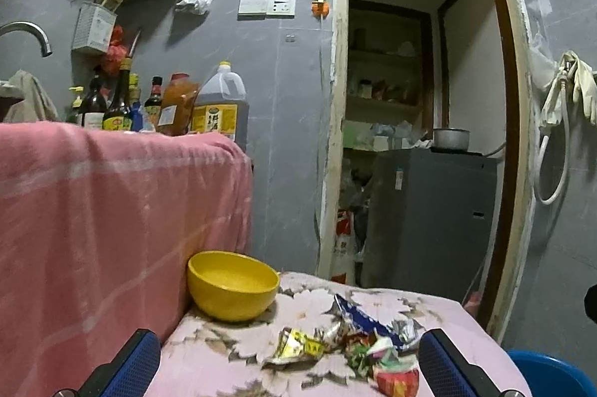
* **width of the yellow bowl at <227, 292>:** 12.2cm
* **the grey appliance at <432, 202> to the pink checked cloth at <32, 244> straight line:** 133.8cm
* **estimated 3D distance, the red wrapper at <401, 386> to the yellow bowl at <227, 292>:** 23.8cm
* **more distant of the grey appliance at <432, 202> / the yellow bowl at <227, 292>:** The grey appliance
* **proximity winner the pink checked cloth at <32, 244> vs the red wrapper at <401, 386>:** The pink checked cloth
